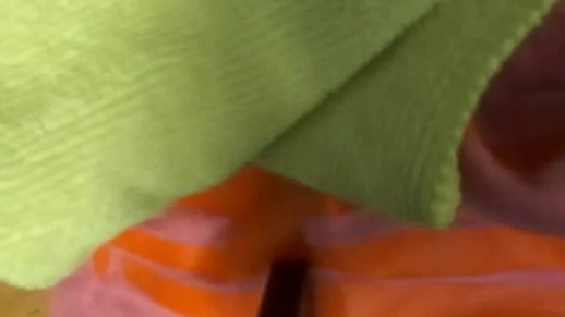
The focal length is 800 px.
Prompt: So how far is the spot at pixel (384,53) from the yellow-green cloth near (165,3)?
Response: That's roughly 3.6 cm.

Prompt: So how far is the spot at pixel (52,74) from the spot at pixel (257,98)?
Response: That's roughly 3.6 cm.

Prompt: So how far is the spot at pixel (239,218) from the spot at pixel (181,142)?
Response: That's roughly 2.6 cm.

